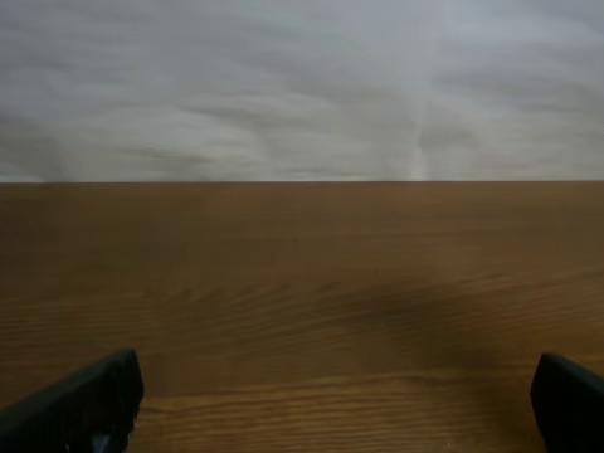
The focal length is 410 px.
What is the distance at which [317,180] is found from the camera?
2.170 feet

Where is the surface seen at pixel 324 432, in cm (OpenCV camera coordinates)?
(1.5, 13.9, 27.4)

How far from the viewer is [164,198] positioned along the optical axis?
0.58 m

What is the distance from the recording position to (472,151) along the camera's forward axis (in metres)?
0.66

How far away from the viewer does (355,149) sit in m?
0.64

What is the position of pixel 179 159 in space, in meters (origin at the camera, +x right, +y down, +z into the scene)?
(-0.181, -0.100, 0.623)

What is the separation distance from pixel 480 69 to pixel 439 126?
10.0cm

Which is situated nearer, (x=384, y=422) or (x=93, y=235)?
(x=384, y=422)

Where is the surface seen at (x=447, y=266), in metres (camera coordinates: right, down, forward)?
(0.166, 0.045, 0.453)

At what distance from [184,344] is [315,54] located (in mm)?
420

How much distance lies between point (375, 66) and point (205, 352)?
1.486 feet

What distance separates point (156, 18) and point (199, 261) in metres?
0.32

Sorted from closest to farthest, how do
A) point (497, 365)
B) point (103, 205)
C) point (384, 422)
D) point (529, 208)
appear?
point (384, 422) < point (497, 365) < point (103, 205) < point (529, 208)

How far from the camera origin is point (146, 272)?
42.9cm

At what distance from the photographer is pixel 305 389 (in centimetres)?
30.5

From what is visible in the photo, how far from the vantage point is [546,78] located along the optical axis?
0.61 metres

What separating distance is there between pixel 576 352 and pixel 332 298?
223 millimetres

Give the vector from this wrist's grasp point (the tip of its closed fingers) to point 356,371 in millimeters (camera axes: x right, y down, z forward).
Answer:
(36, 79, 224)

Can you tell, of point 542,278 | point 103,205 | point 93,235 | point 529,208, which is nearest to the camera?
point 542,278

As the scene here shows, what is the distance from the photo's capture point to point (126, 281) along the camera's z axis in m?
0.42

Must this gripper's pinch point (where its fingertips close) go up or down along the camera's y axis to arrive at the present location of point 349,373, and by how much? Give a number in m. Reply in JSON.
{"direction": "down", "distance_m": 0.079}

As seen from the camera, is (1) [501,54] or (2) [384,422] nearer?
(2) [384,422]

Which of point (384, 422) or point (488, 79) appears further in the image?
point (488, 79)

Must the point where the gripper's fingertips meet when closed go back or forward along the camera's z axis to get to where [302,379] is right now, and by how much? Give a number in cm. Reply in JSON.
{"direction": "forward", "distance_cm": 21.7}

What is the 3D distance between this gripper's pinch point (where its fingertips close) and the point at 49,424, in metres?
0.06

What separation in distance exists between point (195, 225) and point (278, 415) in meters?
0.29

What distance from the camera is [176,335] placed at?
1.152 ft
